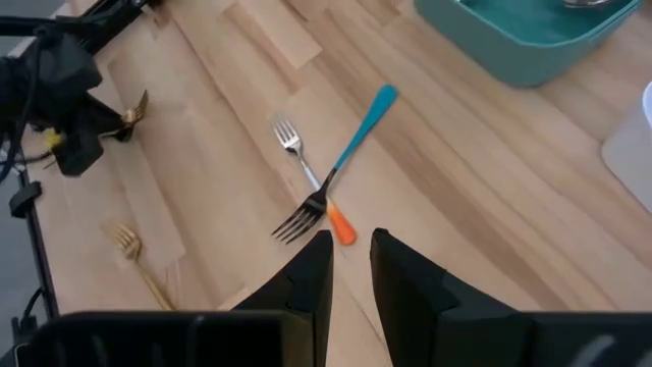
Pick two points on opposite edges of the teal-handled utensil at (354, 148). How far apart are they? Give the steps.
Actual size ≈ 19.9 cm
Edge pixels: (286, 240), (397, 91)
Size in the image = sqrt((397 - 286)^2 + (240 - 91)^2) = 186 px
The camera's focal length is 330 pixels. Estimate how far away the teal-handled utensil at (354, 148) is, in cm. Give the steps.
Depth = focal length * actual size / size in the image = 330 * 19.9 / 186 = 35.3 cm
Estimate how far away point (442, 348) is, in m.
0.062
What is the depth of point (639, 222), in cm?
25.9
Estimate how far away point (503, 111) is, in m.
0.316
